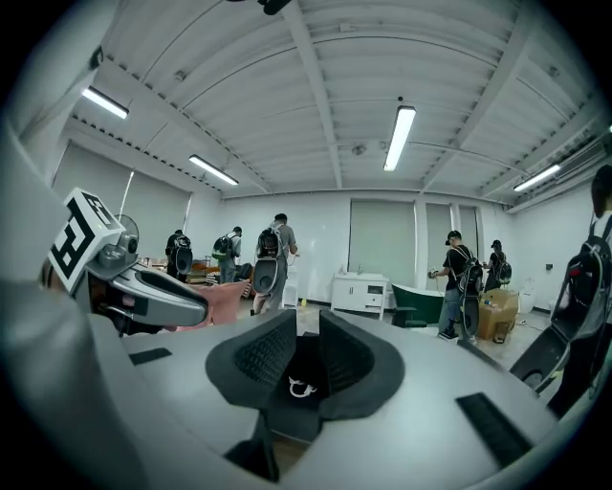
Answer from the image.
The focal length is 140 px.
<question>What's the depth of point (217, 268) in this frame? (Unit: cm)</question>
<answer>around 359.6 centimetres</answer>
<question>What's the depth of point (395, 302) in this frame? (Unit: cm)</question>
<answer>around 255.5 centimetres</answer>
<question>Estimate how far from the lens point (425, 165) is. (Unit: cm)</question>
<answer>around 202.8 centimetres</answer>
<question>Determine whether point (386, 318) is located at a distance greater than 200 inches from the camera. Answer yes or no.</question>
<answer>no</answer>
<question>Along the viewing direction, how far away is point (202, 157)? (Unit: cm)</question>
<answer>around 238.7 centimetres</answer>
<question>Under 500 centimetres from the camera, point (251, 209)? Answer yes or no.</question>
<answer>yes</answer>
